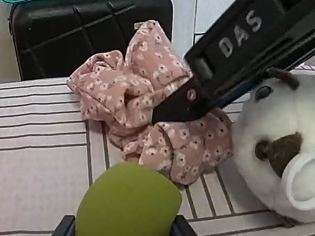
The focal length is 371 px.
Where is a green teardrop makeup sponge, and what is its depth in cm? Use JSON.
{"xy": [118, 223], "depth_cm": 14.1}
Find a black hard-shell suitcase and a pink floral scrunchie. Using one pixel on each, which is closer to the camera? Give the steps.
Black hard-shell suitcase: pixel (88, 36), depth ≈ 75.7 cm
Pink floral scrunchie: pixel (143, 100), depth ≈ 19.7 cm
Depths: 19.7 < 75.7
Closer to the camera: pink floral scrunchie
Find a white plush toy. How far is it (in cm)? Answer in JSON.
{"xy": [311, 140], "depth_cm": 13.8}
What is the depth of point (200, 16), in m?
1.026
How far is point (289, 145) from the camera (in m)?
0.139
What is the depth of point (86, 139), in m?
0.222
